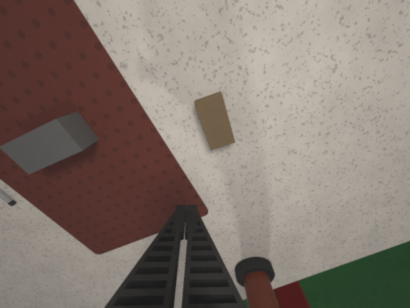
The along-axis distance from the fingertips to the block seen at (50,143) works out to 92 mm.
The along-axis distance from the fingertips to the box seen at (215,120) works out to 111 mm.
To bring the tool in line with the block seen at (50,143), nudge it left.
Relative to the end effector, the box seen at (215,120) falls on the right.
